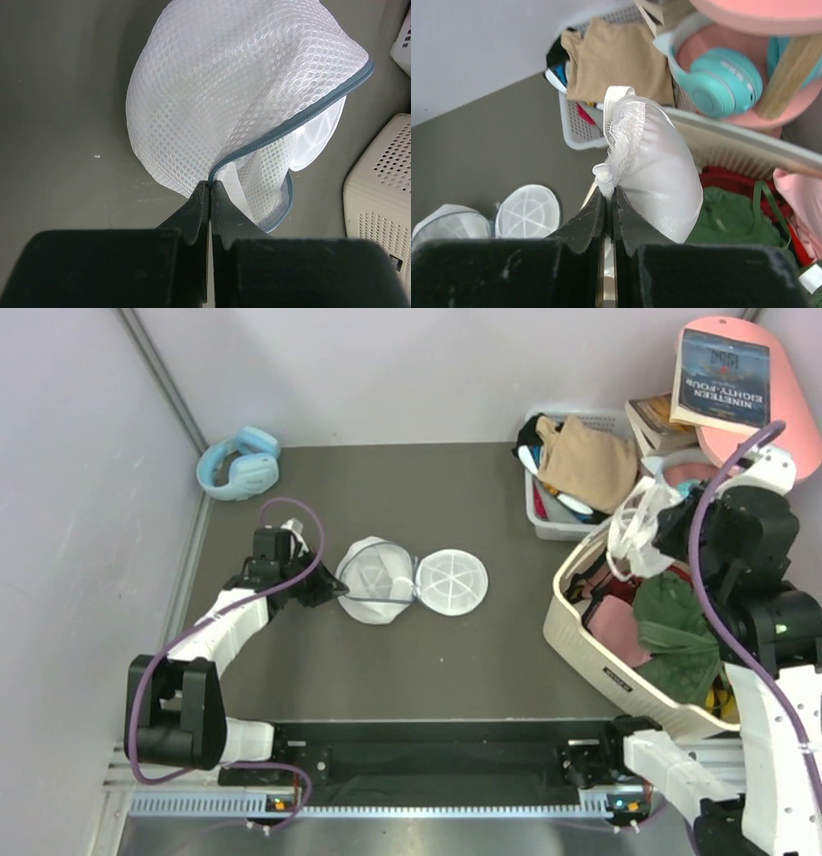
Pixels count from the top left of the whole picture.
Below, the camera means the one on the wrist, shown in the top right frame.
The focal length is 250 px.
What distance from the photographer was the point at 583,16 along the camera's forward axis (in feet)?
1.961

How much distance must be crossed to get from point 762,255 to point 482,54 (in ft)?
2.423

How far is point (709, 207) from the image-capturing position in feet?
1.013

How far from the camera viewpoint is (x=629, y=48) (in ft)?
1.768

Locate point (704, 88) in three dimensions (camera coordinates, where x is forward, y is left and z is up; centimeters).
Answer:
(28.0, -9.8, 7.6)

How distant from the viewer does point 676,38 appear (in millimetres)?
356

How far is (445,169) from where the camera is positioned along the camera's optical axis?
0.689 meters

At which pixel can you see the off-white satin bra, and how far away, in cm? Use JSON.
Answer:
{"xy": [658, 166], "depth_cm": 16.3}

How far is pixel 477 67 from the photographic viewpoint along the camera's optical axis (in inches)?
25.65

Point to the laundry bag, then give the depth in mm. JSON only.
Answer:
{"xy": [528, 212], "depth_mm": 560}

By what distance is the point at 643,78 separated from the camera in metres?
0.507

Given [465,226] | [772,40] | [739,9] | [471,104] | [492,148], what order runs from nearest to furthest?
[739,9], [772,40], [465,226], [492,148], [471,104]

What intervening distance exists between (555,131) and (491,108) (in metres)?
0.238

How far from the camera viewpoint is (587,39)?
54.6 centimetres

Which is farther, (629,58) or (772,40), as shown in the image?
(629,58)

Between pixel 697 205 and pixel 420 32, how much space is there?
674 millimetres

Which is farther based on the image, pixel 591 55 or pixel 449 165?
pixel 449 165

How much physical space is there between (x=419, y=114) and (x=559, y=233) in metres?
0.894

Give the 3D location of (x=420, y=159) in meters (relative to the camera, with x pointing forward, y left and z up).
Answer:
(0.727, 0.574, -0.010)
